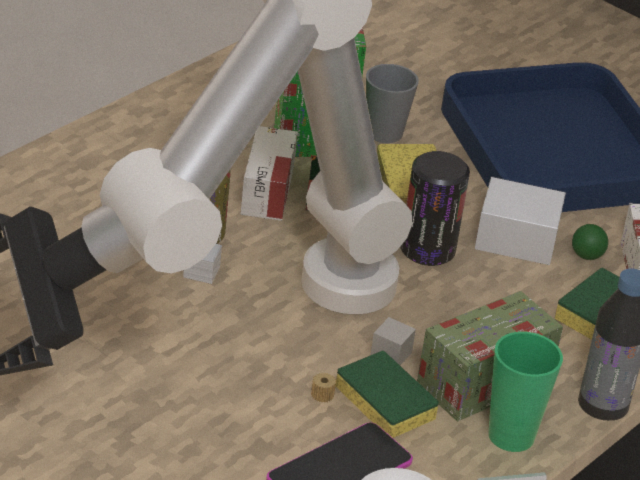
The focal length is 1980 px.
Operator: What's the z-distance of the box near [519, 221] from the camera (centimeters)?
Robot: 230 centimeters
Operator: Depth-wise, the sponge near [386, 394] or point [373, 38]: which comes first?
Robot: the sponge near [386, 394]
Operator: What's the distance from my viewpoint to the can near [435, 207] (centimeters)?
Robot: 225 centimeters
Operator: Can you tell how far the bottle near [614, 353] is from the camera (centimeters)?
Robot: 206 centimeters
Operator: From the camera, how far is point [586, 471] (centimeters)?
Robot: 326 centimeters
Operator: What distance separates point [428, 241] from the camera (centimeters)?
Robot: 228 centimeters
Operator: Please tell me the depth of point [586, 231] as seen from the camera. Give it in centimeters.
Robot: 232 centimeters
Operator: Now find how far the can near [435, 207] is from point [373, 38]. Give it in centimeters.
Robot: 51 centimeters
